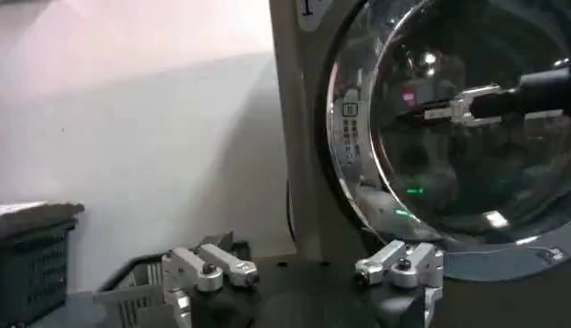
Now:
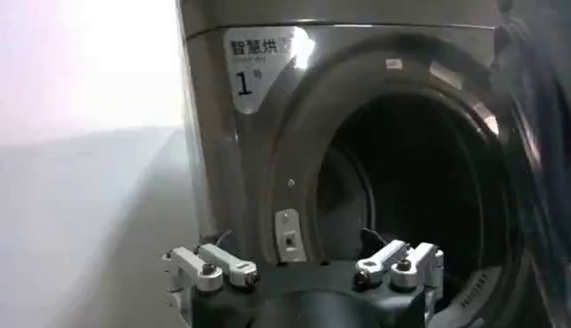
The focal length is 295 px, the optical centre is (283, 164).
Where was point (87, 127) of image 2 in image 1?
[206, 55]
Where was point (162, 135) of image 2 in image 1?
[263, 61]
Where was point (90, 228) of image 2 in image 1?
[210, 136]
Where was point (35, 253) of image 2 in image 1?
[177, 150]
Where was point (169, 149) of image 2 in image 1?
[268, 73]
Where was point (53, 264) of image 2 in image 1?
[188, 159]
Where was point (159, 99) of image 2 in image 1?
[260, 27]
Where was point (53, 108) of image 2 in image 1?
[183, 39]
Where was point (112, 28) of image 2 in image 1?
out of view
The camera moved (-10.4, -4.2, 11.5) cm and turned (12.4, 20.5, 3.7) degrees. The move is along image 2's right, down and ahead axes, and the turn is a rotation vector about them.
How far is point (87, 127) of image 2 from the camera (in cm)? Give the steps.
Same point in image 1: (206, 55)
Lens distortion: small
With the camera's turn undone = (206, 55) rotated by (-12.4, -20.5, -3.7) degrees = (78, 120)
Shift in x = 78 - 87 = -9 px, too small to triangulate
Depth: about 101.3 cm
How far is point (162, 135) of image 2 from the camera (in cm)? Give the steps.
Same point in image 1: (263, 61)
Lens distortion: small
With the camera's turn undone = (263, 61) rotated by (-12.4, -20.5, -3.7) degrees = (148, 128)
Shift in x = 148 - 162 = -14 px
Pixels from centre = 148 - 283 = -135 px
Depth = (focal length * move right - pixels from centre * move ahead) / shift = (295 * (-10.4) - (-135) * 11.5) / (-14) = (-3068 - (-1552.5)) / (-14) = -1515.5 / (-14) = 108.2 cm
